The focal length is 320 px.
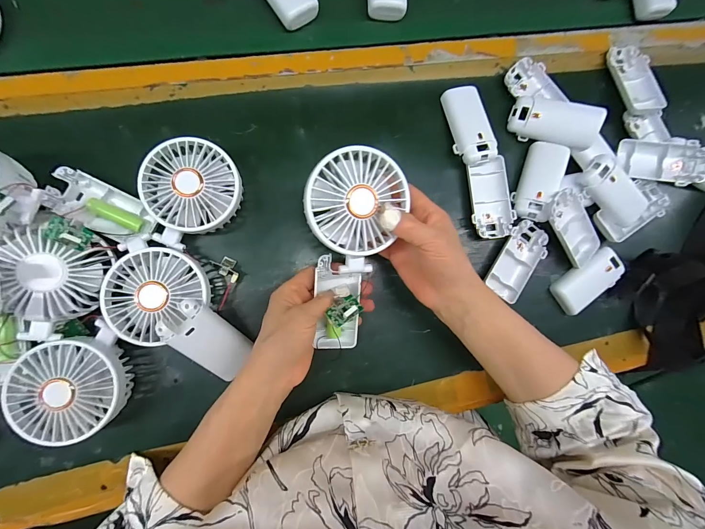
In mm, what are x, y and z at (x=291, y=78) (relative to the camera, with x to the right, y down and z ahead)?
(-67, -207, 352)

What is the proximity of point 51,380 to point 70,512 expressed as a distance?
0.468 ft

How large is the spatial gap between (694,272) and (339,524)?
47.7 cm

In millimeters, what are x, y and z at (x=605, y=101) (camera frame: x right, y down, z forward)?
(334, -216, 420)

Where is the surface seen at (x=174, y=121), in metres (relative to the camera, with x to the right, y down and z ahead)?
(-0.188, -0.151, 0.334)

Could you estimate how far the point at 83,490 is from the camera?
303 millimetres

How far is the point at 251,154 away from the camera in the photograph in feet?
1.127

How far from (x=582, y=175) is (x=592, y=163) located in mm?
17

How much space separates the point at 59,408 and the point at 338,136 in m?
0.364

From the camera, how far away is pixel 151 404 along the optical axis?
0.318 meters

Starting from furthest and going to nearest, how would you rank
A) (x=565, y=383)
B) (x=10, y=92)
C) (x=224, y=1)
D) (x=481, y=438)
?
(x=224, y=1) > (x=10, y=92) > (x=565, y=383) > (x=481, y=438)

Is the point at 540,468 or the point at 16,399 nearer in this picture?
the point at 540,468

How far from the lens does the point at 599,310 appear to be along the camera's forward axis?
0.392 metres

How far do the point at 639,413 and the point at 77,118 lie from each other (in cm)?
58.7

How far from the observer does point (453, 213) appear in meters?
0.387

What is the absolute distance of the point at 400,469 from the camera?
24.6 cm

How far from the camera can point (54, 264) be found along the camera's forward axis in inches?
10.59

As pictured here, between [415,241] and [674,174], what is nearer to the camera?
[415,241]

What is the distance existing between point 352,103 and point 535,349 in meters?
0.318

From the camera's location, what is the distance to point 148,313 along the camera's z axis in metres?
0.279

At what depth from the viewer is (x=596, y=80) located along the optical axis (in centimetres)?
42.5

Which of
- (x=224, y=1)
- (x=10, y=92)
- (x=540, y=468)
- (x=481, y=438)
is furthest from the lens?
(x=224, y=1)

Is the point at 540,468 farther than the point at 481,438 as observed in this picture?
No
